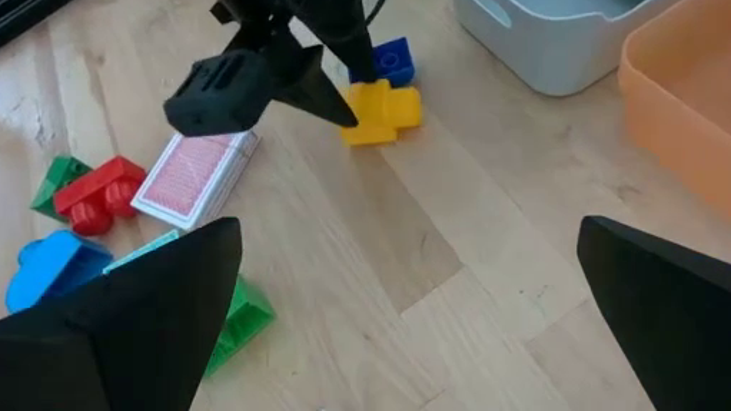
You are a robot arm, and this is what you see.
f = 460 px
Question: Which of the image's two halves, left or right, should you print if you want the blue block at pixel (62,259) in the print?
Answer: left

Question: Which side edge, left or right, could the blue block at pixel (62,259) reach only after the longer sideways trip?
Answer: right

Question: Suppose the image is mirrored across its horizontal midline. Is the orange tray at pixel (671,76) then left or right of centre?
Answer: right

